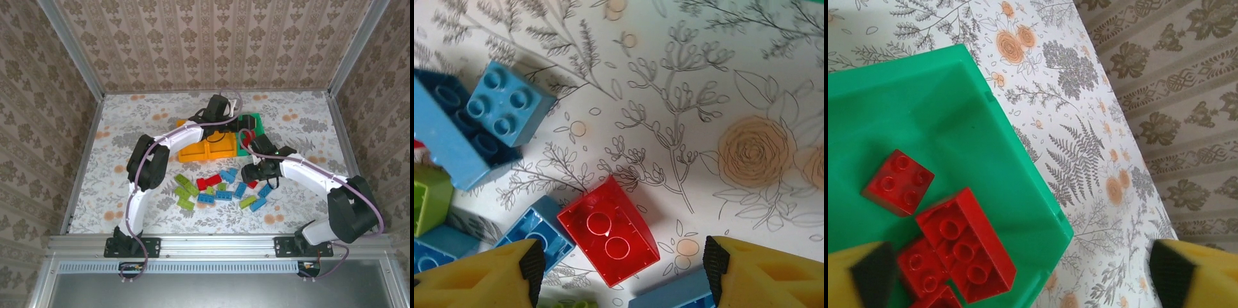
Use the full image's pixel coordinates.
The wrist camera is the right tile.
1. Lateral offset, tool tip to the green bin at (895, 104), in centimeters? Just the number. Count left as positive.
7.4
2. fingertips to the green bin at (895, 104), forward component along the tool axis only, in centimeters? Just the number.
8.9
